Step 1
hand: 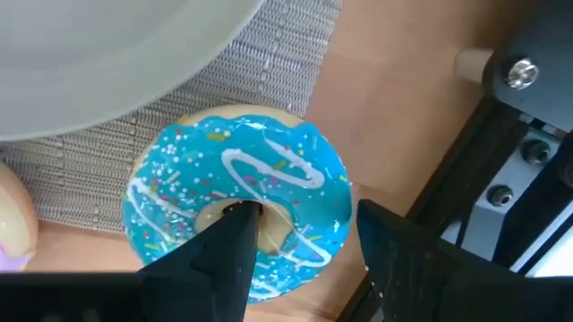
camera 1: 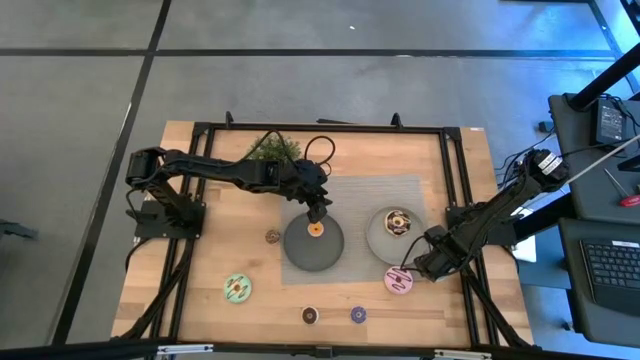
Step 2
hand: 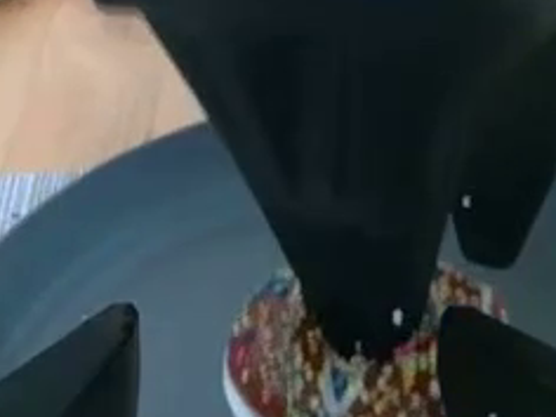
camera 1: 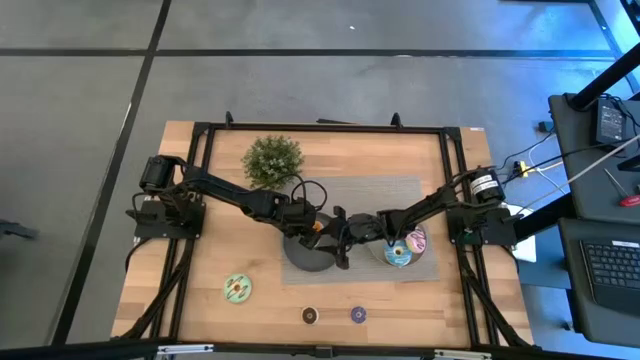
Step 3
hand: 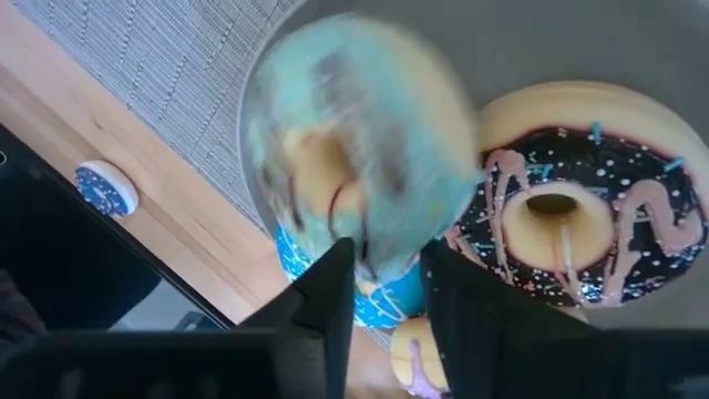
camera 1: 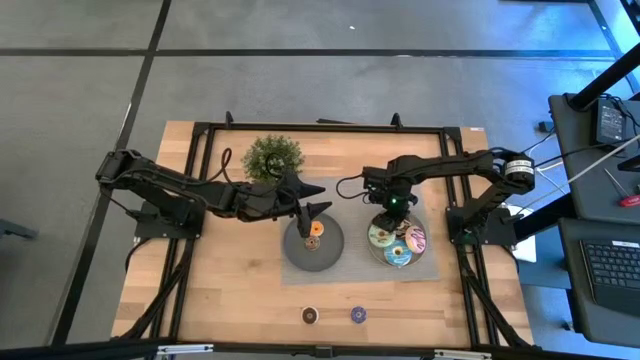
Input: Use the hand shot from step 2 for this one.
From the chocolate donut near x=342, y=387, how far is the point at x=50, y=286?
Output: The direct distance between the chocolate donut near x=342, y=387 and the point at x=50, y=286 works out to 9.7 centimeters.
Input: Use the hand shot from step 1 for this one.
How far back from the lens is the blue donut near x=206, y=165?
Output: The blue donut near x=206, y=165 is at a depth of 8.6 centimeters.
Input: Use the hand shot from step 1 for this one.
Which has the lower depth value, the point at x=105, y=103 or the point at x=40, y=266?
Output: Comparing how far the point at x=105, y=103 and the point at x=40, y=266 are from the camera, the nearer is the point at x=105, y=103.
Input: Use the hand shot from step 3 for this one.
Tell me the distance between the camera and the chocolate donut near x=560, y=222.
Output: The chocolate donut near x=560, y=222 is at a depth of 11.2 centimeters.
